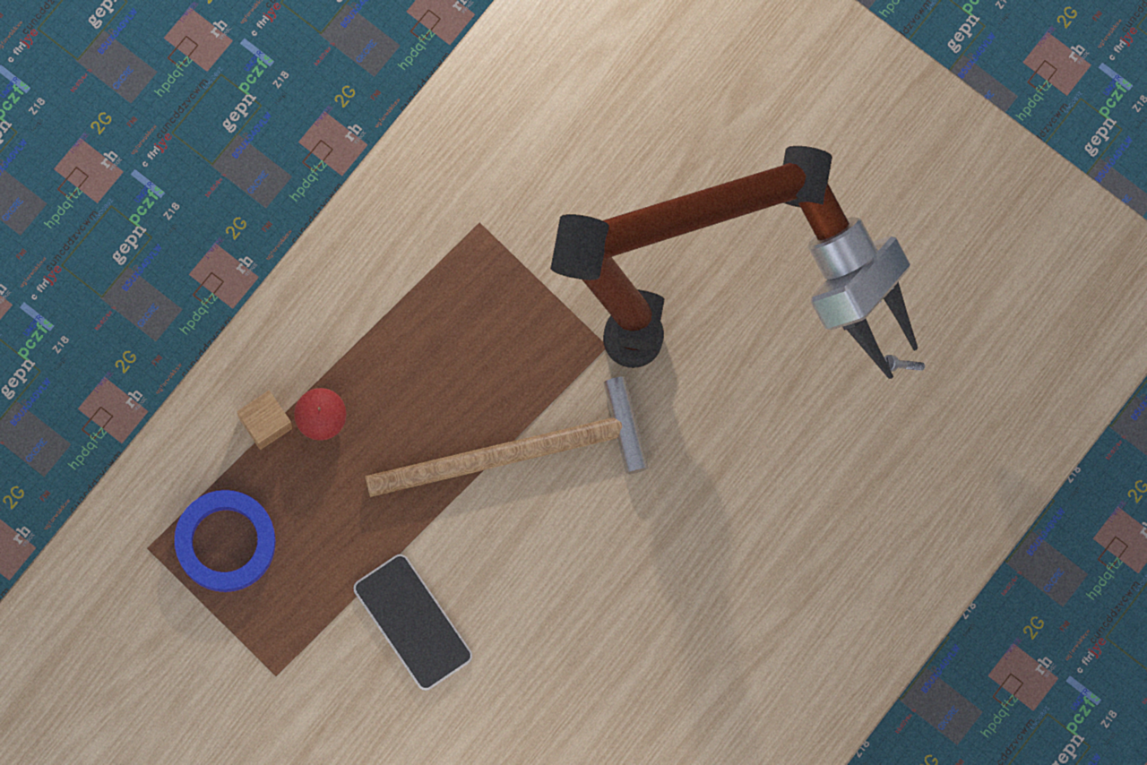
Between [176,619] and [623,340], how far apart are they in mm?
604

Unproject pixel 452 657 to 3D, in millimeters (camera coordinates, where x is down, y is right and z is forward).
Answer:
(314, -139, 4571)

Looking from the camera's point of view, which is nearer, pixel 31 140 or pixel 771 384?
pixel 771 384

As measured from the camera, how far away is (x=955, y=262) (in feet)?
15.378

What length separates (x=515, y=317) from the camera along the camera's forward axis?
4657 mm

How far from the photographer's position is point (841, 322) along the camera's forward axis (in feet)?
14.594

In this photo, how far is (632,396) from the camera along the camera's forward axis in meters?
4.645

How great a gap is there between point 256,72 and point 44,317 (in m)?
0.438

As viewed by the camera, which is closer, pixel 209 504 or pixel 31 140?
pixel 209 504

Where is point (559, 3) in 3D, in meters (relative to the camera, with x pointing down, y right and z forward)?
(-0.449, -0.016, 4.733)

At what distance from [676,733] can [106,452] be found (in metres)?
1.068

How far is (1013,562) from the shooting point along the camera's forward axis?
529.2 cm

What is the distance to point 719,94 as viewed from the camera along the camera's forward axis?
15.477ft

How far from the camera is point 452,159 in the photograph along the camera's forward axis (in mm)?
4692

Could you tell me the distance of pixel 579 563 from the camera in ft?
15.113

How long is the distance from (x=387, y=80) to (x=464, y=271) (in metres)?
0.787

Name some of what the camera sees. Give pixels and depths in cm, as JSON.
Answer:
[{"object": "phone", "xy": [412, 622], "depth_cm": 457.8}, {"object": "hammer", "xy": [530, 448], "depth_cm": 460.3}]

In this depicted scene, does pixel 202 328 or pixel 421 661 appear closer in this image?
pixel 421 661
